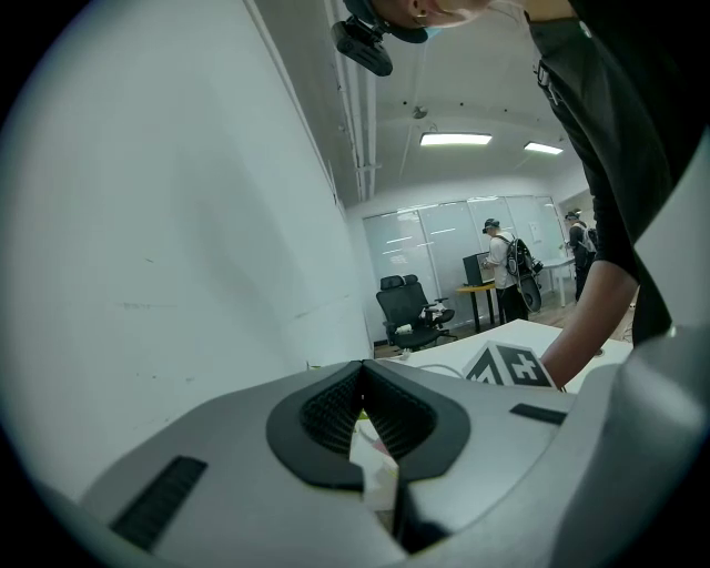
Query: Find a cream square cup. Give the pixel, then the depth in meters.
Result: Not in this picture
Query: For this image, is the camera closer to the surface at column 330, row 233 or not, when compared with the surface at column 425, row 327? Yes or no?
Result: Yes
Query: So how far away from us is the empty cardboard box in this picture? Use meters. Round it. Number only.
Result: Not in frame
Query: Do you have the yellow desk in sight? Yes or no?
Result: Yes
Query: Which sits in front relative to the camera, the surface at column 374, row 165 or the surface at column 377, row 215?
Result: surface at column 374, row 165
